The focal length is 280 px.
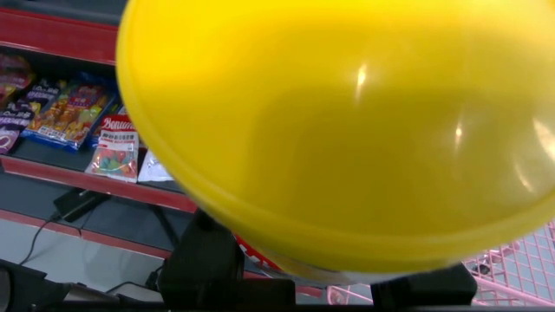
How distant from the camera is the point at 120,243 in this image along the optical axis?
1.02 meters

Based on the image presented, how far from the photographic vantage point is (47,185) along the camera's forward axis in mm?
1064

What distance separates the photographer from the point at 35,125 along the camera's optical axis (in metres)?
0.72

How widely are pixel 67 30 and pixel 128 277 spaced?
3.187 ft

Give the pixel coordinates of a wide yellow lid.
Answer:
(338, 129)

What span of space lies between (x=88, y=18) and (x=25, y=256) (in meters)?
1.14

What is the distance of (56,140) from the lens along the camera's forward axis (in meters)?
0.69

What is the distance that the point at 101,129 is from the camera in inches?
28.54

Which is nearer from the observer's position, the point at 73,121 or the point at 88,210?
the point at 73,121

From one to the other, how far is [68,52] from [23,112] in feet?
2.06

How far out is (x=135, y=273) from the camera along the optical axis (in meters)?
1.02

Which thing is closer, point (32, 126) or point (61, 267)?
point (32, 126)

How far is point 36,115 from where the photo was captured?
2.410 ft

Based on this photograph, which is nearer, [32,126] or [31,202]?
[32,126]

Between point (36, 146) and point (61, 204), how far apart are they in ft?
1.34

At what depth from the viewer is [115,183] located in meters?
0.67

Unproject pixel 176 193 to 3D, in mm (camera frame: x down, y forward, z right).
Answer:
(88, 659, -225)

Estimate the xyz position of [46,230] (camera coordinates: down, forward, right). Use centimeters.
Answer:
(28.3, 108.8, -86.3)
